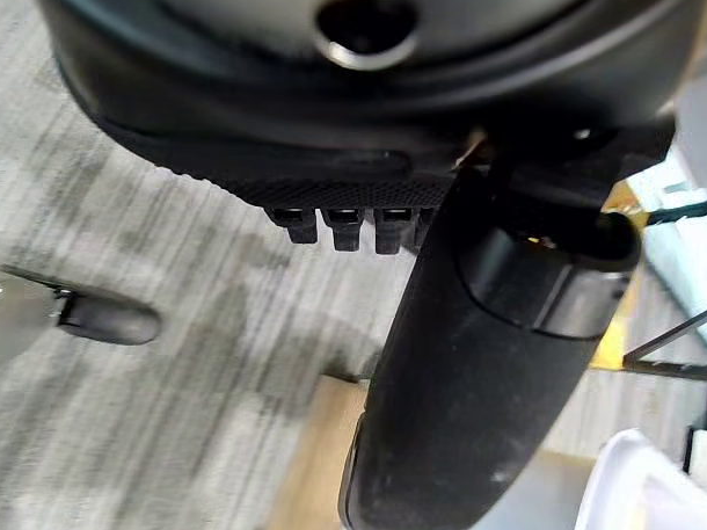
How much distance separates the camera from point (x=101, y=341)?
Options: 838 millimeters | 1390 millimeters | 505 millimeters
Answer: 505 millimeters
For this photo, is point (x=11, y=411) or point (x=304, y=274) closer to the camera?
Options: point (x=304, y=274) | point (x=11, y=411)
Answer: point (x=11, y=411)
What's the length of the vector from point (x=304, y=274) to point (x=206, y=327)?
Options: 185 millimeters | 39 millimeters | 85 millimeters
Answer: 185 millimeters
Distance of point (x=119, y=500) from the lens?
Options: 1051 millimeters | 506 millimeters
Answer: 506 millimeters
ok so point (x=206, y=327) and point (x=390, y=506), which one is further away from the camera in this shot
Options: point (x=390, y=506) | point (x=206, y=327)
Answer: point (x=206, y=327)
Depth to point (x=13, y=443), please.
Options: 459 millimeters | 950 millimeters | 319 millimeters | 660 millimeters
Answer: 459 millimeters
